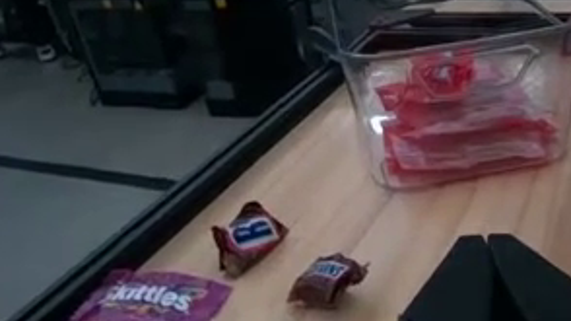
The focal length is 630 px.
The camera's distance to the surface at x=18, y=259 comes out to 7 feet.
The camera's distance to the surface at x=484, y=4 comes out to 2 feet.
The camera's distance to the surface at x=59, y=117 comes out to 10 feet.
